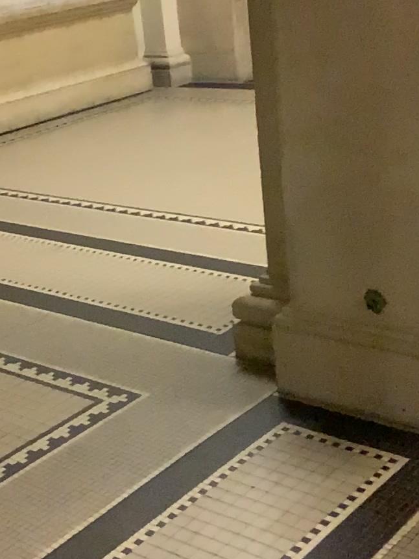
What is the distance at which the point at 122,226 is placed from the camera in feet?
15.1

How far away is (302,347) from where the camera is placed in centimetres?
285

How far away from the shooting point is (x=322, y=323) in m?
2.82

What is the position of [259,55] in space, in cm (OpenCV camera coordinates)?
(14, -64, 293)

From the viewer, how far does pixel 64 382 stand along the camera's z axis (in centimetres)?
321

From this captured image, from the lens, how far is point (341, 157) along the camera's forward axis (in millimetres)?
2648

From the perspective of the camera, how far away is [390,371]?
2.72m

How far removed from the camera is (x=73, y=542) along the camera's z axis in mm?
2378

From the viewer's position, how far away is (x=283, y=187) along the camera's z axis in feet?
9.24

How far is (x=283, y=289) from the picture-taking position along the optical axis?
9.55 ft
